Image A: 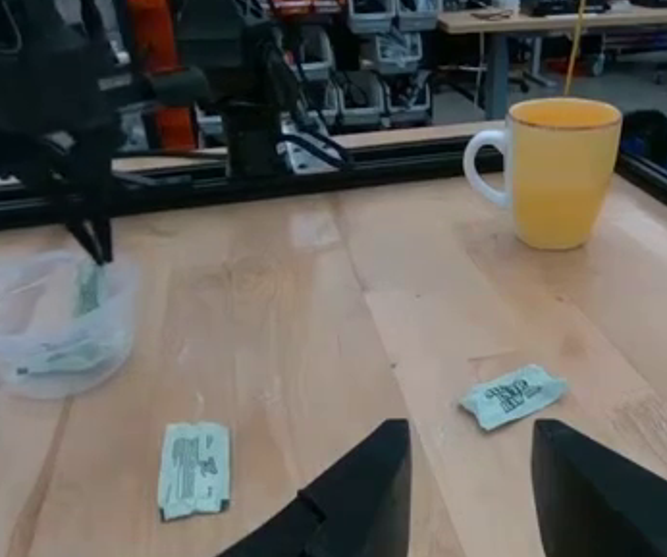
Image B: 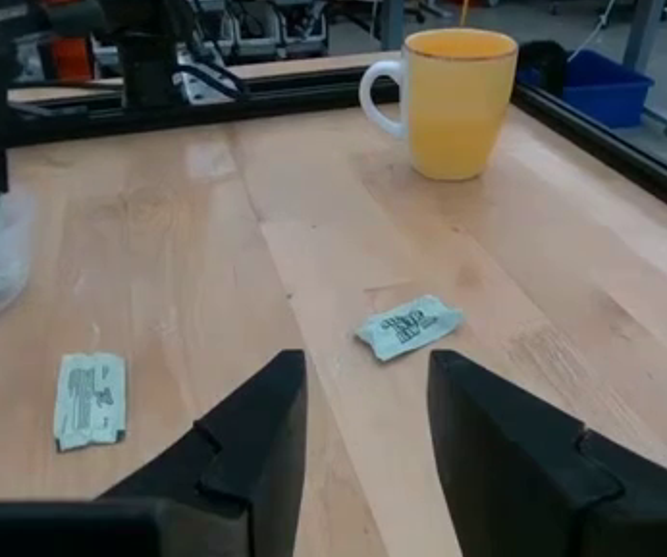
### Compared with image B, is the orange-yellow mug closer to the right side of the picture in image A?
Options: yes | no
yes

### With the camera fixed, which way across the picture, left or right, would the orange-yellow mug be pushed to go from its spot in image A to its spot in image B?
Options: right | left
left

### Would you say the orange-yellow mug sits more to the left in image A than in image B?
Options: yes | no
no

